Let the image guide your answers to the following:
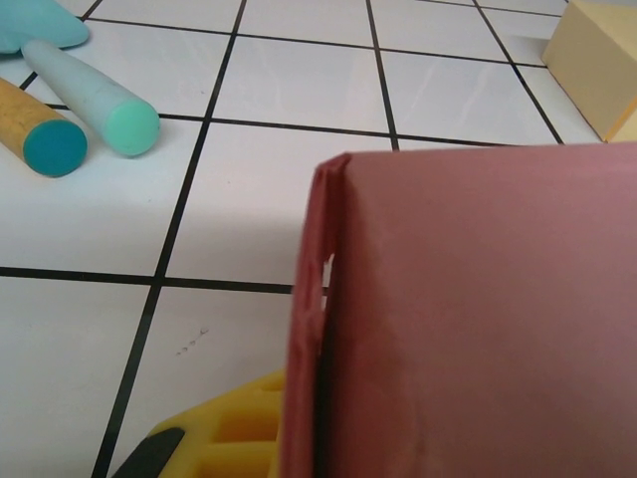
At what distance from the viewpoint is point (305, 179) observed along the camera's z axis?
0.185 metres

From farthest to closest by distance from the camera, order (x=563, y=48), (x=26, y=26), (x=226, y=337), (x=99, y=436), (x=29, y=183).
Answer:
(x=563, y=48) → (x=26, y=26) → (x=29, y=183) → (x=226, y=337) → (x=99, y=436)

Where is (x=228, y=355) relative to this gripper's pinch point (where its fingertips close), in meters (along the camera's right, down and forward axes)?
(-0.030, 0.003, 0.036)

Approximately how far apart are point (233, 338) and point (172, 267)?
0.038 metres

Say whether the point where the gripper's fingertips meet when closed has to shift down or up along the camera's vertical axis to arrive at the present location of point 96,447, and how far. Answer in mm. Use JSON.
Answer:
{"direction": "down", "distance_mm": 24}

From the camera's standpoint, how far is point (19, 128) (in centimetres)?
15.4

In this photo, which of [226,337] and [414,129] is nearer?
[226,337]

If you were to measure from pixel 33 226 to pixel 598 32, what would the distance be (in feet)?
1.045

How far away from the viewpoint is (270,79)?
23.7 centimetres

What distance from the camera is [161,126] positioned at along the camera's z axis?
7.83 inches

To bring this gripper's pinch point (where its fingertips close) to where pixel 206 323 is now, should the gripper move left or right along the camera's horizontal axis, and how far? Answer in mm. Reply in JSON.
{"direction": "left", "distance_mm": 39}

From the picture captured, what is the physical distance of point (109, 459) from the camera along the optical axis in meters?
0.107

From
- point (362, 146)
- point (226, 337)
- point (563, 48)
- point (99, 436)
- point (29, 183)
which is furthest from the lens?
point (563, 48)

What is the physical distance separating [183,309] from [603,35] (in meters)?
0.280

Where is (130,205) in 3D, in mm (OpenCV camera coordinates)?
(-78, -15, 164)

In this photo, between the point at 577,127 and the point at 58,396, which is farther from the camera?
the point at 577,127

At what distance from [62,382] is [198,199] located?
0.277 feet

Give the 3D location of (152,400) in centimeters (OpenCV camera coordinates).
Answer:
(-5.0, 4.8, 11.8)

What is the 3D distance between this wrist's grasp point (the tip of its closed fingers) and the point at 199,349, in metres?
0.054

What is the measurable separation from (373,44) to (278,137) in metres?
0.131

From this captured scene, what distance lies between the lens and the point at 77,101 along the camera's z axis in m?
0.172

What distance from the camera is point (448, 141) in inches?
8.48

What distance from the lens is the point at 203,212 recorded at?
0.545 feet

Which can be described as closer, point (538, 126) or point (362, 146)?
point (362, 146)

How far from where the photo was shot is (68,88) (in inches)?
7.03

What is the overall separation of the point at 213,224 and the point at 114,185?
0.049 meters

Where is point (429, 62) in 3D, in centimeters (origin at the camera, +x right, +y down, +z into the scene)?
(7.8, -12.4, 27.0)
